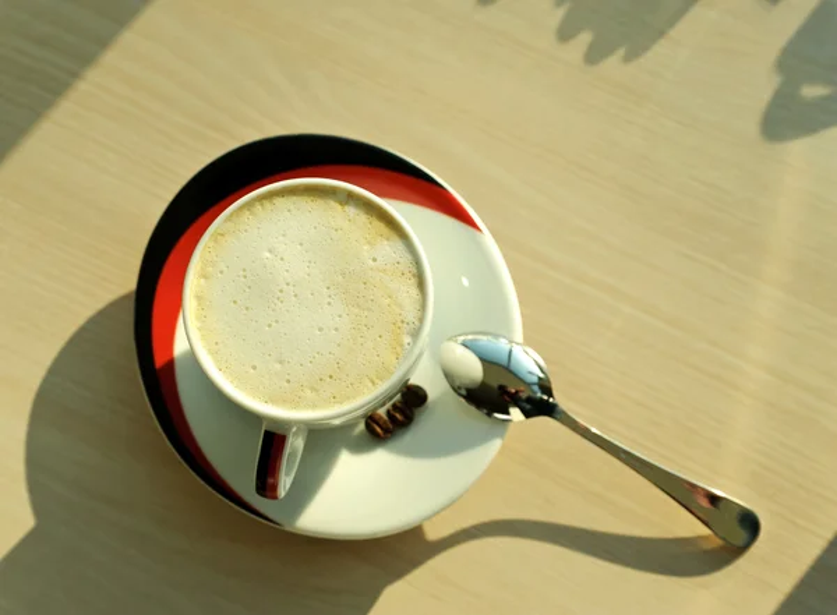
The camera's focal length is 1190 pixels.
**Edge to edge, how wide is the saucer located at 343,453, in cm?**
around 14.8 centimeters

**Looking at the picture, what's the actual width of the white ceramic cup located at 286,420, in cm?**
around 7.8 centimeters

**From this photo, how wide is the cappuccino cup located at 306,313, in cm?**
around 8.6 centimeters

**What's the distance from my viewpoint to the cappuccino cup located at 306,313, in cm?**
around 41.3 centimeters

**What's your best estimate of how long the metal spoon located at 530,398 is, in cm?**
around 13.3 centimeters

